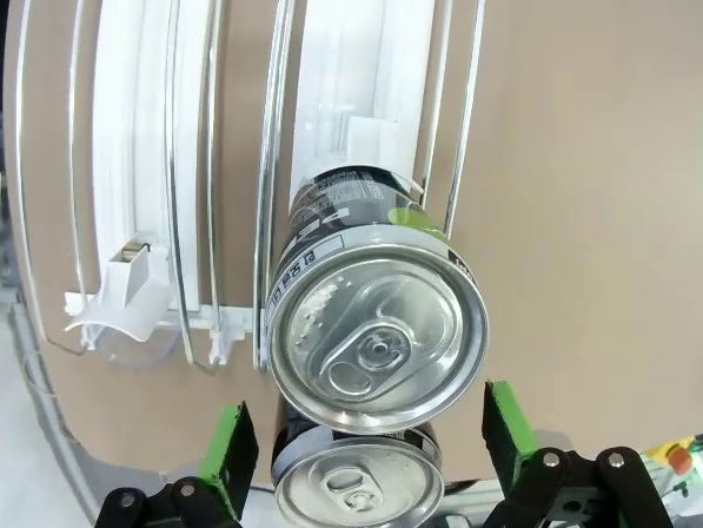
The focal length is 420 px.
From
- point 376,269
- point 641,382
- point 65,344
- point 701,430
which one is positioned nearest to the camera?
point 376,269

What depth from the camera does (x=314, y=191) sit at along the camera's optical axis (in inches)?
6.02

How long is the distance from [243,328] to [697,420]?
1.603 ft

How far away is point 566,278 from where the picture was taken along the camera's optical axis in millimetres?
263

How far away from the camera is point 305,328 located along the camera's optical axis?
0.100 metres

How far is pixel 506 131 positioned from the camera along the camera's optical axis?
0.225 meters

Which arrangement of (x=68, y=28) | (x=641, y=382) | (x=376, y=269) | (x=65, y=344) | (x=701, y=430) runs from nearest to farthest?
(x=376, y=269) → (x=68, y=28) → (x=65, y=344) → (x=641, y=382) → (x=701, y=430)

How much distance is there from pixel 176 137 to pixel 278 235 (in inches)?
3.13

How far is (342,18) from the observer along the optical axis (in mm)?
194

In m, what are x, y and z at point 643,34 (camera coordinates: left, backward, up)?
(-0.188, -0.201, 0.152)

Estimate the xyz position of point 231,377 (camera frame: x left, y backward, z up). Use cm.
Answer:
(8.2, -27.4, -7.7)

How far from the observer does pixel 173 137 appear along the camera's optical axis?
21.1 centimetres

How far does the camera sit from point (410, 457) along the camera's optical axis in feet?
0.385

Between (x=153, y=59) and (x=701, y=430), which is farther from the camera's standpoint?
(x=701, y=430)

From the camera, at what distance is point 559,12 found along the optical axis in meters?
0.198

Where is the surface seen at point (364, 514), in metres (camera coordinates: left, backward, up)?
(-0.004, -0.125, -0.083)

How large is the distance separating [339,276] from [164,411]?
257mm

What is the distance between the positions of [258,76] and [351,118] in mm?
54

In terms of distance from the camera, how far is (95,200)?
219mm

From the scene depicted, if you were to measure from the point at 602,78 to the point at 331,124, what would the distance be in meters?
0.169

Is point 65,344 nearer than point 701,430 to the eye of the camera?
Yes

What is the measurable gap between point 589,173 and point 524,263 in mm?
72
